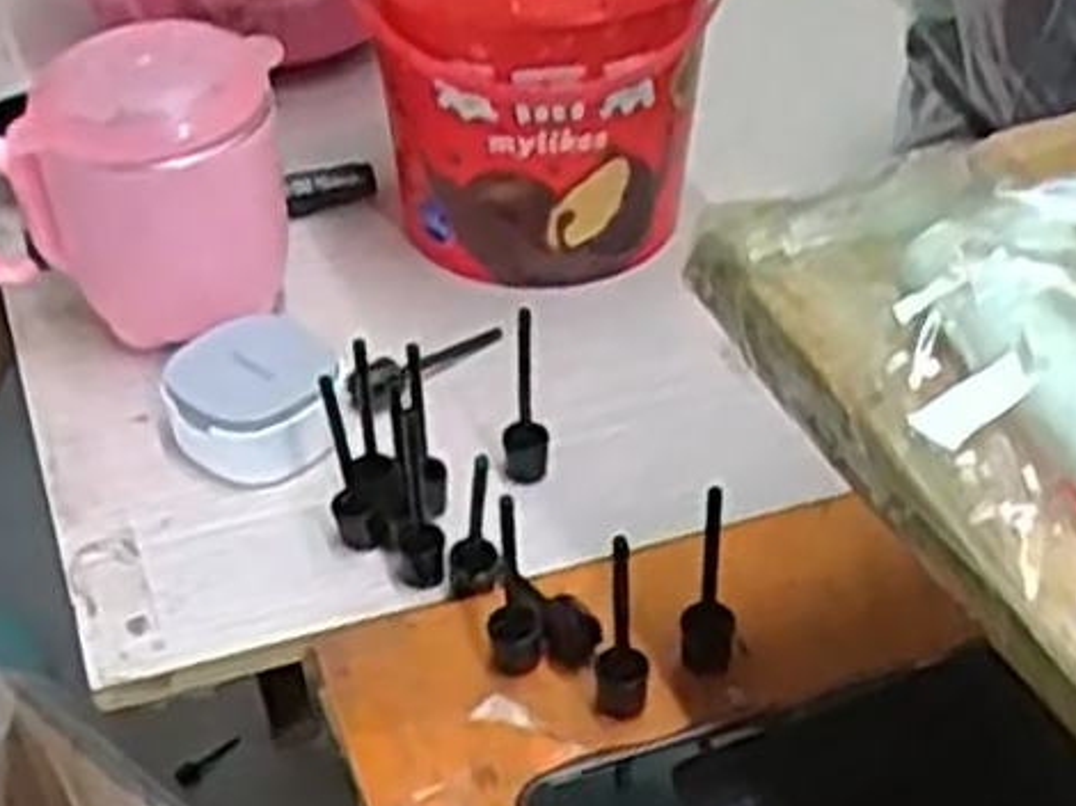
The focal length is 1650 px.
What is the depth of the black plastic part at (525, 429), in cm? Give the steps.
Opposite edges: (525, 307), (525, 484)
Real size ≈ 5.5 cm
Size in the image = 484 - 307 = 177 px
Distance from the camera = focal length · real size / size in the image = 1650 · 5.5 / 177 = 51.3 cm
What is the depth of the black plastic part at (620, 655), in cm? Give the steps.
Opposite edges: (621, 535), (621, 721)
Real size ≈ 5.0 cm
Size in the image = 721 - 535 = 186 px
Distance from the camera = focal length · real size / size in the image = 1650 · 5.0 / 186 = 44.4 cm
